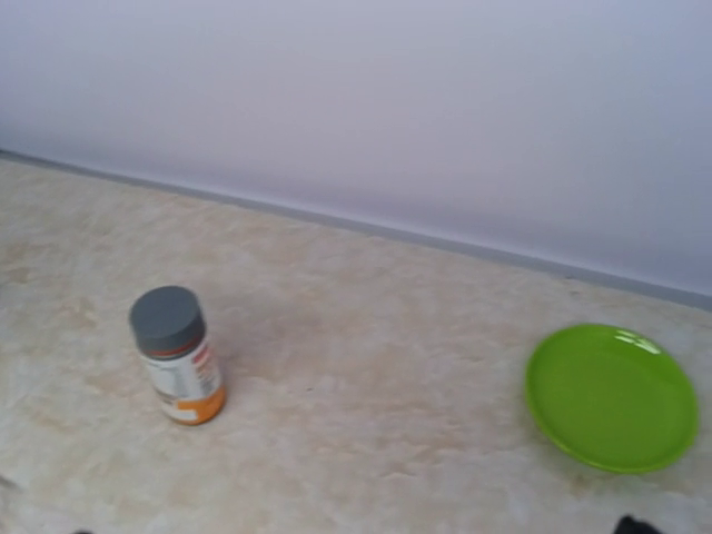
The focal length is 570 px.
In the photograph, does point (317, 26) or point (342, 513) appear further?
point (317, 26)

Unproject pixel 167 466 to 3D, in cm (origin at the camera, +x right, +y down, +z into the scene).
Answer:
(-14.1, 15.3, 41.2)

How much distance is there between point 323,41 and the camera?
1.761ft

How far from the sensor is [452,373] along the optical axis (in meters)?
0.480

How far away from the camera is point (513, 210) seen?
587 mm

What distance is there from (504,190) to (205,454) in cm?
38.6

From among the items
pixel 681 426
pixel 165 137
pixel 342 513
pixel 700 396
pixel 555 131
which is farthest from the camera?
pixel 165 137

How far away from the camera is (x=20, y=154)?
31.57 inches

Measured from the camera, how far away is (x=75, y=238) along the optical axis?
62.2 cm

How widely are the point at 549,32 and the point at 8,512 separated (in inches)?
23.30

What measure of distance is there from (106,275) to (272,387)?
239 millimetres

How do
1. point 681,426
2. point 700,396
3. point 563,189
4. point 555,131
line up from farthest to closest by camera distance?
1. point 563,189
2. point 555,131
3. point 700,396
4. point 681,426

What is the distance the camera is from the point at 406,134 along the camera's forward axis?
0.573 m

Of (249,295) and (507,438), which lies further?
(249,295)

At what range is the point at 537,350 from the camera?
474mm

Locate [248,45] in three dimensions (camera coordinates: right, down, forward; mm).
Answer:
(-106, -233, 566)

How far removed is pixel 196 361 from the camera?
39.8 cm

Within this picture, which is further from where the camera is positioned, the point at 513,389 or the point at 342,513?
the point at 513,389

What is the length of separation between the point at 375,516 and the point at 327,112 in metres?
0.399

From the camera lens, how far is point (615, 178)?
0.522 meters

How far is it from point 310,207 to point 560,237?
0.949 feet

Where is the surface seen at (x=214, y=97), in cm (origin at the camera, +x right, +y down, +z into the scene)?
(-15.5, -19.4, 62.2)

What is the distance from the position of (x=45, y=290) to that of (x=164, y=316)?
0.854ft
